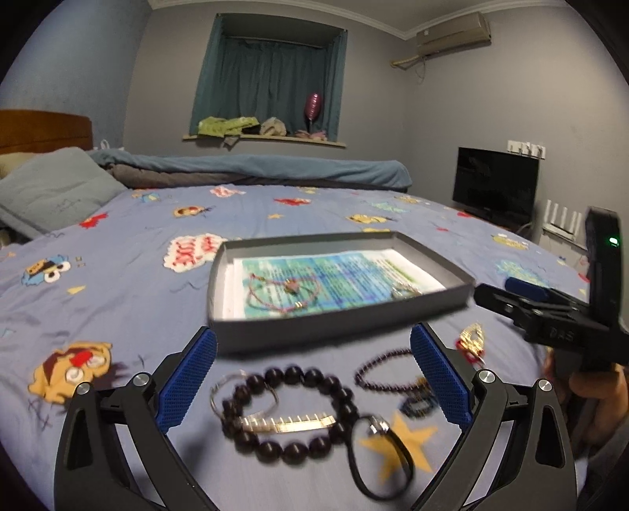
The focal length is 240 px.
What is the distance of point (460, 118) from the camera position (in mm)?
1574

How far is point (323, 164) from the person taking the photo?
4.000 feet

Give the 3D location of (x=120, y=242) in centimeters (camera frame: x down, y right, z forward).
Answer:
(-3.4, -37.1, 35.4)

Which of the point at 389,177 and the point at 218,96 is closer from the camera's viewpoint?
the point at 389,177

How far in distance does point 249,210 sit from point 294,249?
0.338 metres

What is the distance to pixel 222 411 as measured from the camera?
0.129 metres

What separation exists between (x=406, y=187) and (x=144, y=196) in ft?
4.338

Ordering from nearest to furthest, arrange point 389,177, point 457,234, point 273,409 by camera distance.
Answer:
point 273,409, point 457,234, point 389,177

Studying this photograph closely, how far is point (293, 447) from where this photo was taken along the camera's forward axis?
0.349 feet

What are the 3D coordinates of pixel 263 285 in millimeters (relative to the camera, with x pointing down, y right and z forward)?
(30, -62, 292)

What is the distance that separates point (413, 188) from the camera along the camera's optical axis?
230.1cm

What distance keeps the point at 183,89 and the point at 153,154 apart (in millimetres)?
679

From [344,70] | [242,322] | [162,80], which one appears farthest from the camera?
[344,70]

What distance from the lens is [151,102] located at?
1.519 m

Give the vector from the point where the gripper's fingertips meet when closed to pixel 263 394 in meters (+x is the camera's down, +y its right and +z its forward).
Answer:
(0.062, -0.036, 0.022)

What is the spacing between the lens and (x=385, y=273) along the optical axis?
1.103ft

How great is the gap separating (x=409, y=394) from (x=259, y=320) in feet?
0.416

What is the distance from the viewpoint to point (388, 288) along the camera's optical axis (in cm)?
30.0

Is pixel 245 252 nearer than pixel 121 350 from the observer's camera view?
No

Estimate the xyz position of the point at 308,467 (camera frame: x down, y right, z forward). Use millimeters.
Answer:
(116, -4, 99)

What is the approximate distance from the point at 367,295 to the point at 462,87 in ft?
7.713

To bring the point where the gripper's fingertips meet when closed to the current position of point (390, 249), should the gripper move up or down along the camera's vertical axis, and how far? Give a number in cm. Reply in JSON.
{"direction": "up", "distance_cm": 5.4}

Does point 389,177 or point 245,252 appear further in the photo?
point 389,177

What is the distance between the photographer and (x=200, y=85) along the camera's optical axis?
5.348 ft

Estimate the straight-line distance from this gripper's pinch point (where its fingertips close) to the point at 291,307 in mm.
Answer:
125

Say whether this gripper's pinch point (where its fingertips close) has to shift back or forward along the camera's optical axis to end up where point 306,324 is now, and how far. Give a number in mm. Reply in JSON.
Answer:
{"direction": "forward", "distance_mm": 59}

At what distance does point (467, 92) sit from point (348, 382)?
94.32 inches
